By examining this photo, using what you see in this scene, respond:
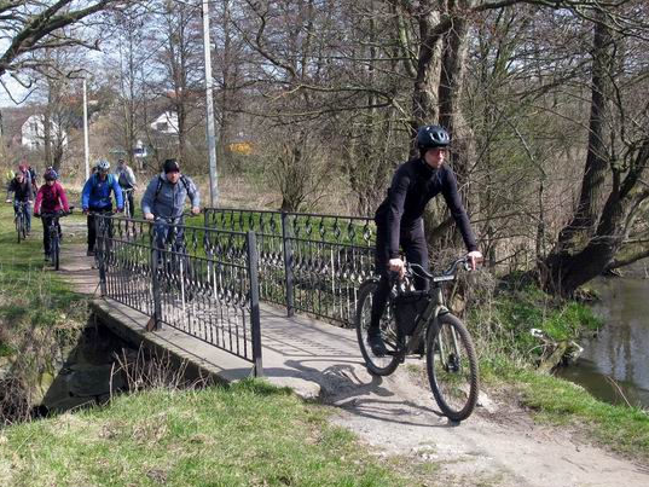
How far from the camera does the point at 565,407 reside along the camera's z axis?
6360 millimetres

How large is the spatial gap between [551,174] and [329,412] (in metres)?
9.37

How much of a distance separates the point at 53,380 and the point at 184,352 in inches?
128

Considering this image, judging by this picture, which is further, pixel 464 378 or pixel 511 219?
pixel 511 219

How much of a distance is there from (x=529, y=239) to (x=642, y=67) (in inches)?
132

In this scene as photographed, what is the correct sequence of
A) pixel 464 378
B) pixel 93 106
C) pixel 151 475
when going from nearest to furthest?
1. pixel 151 475
2. pixel 464 378
3. pixel 93 106

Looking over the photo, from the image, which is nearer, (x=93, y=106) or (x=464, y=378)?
(x=464, y=378)

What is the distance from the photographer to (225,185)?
28.1 meters

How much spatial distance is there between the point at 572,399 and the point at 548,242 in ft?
27.9

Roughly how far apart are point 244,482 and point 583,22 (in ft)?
29.7

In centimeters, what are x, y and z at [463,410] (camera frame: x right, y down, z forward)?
(102, 123, 597)

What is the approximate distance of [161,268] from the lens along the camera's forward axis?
917cm

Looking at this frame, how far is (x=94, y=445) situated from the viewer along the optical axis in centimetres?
550

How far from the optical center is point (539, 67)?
13125mm

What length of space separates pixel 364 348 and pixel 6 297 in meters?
6.53

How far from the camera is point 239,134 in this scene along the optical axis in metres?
23.8

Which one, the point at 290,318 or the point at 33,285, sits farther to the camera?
the point at 33,285

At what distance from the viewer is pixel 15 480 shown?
15.8 ft

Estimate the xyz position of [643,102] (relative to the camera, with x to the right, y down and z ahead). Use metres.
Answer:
(5.32, -2.35, 13.90)

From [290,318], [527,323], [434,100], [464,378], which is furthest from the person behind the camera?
[527,323]

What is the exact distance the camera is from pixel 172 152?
39.0m

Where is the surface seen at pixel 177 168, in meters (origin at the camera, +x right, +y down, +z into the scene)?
(-1.90, -0.96, 10.52)

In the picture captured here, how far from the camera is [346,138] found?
1527 cm
